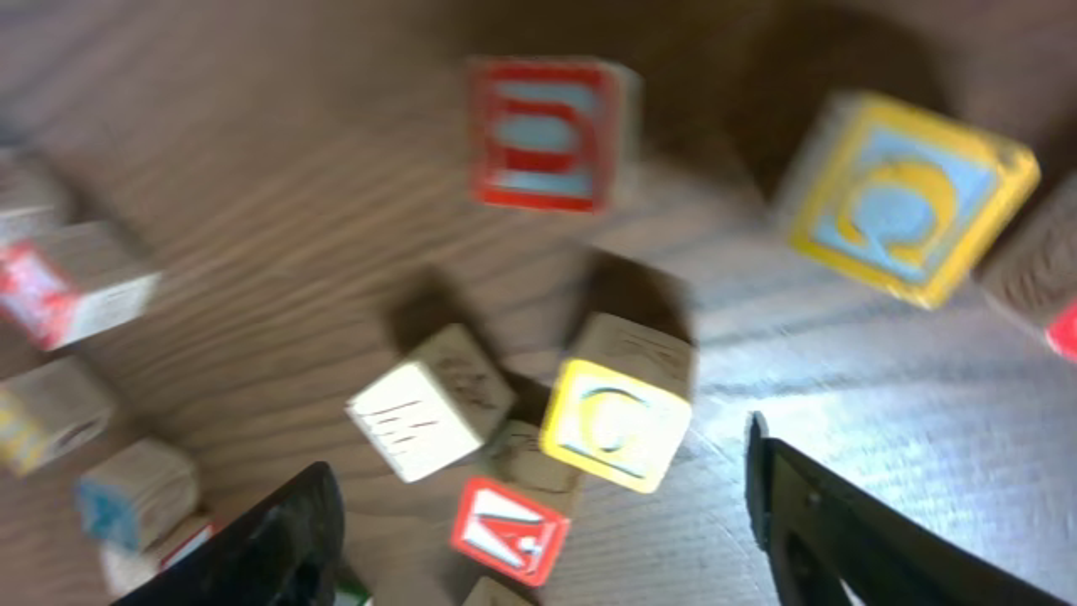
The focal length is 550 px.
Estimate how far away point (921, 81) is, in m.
0.115
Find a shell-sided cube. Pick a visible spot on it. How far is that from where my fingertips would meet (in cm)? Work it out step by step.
Where the fingertips would meet: pixel (532, 501), depth ≈ 9.5 cm
Shell-sided cube: pixel (906, 186), depth ≈ 9.6 cm
Ahead = object depth − fingertip depth = 9.6 − 9.5 = 0.1 cm
Right of the fingertips ≈ 6.7 cm
Down from the fingertips ≈ -5.5 cm
Distance = √(ahead² + right² + down²) = √(0.1² + 6.7² + (-5.5)²) = 8.7 cm
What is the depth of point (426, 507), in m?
0.204
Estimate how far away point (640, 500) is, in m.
0.173
